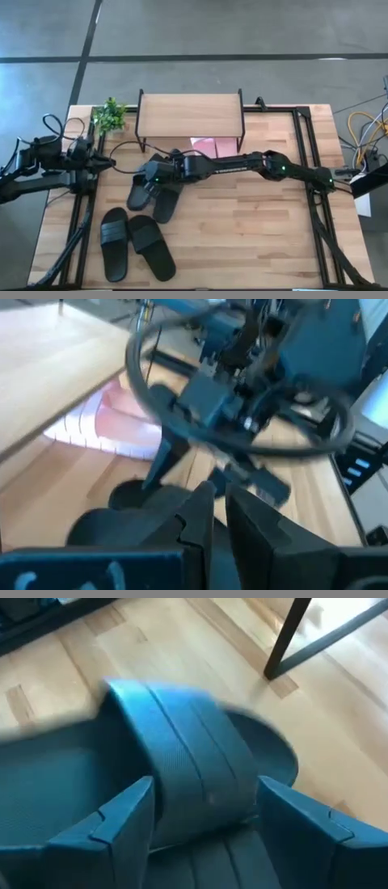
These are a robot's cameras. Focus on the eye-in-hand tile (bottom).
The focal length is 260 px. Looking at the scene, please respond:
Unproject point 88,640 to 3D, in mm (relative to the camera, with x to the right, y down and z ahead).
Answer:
(-114, -111, 278)

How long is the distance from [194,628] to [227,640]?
0.039m

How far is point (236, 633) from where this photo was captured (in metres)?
0.280

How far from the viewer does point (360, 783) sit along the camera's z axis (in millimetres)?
231

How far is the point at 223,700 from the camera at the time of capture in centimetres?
25.1

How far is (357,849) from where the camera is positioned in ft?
0.184

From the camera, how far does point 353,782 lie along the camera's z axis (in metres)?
0.231

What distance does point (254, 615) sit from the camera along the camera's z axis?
288mm

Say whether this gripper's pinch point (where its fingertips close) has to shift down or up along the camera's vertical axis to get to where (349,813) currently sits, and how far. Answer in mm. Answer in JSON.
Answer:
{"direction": "down", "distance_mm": 40}

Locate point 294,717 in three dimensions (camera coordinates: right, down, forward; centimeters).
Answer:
(9.5, -2.5, 24.9)

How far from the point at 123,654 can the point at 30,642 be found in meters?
0.103

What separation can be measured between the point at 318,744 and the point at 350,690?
2.71 inches

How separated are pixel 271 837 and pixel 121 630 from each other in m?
0.269

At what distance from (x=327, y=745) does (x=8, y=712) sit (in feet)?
0.992

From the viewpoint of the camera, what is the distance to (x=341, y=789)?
0.228m

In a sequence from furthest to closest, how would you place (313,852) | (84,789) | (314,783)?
(314,783) → (84,789) → (313,852)

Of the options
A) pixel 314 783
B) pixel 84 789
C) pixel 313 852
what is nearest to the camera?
pixel 313 852

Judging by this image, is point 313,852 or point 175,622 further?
point 175,622

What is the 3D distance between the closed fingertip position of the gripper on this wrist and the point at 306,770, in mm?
154

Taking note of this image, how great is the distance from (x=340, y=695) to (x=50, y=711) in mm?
281

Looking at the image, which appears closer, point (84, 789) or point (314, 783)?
point (84, 789)

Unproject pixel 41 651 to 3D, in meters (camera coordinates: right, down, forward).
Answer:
(-0.163, -0.099, 0.273)

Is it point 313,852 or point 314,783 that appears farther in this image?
point 314,783

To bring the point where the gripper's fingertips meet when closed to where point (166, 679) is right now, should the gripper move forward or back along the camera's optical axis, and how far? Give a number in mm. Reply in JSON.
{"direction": "forward", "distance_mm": 149}

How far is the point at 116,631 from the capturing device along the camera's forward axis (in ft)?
0.927

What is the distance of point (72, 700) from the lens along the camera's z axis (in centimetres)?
25.0

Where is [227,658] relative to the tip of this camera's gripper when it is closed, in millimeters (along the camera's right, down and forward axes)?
(26, -105, 159)
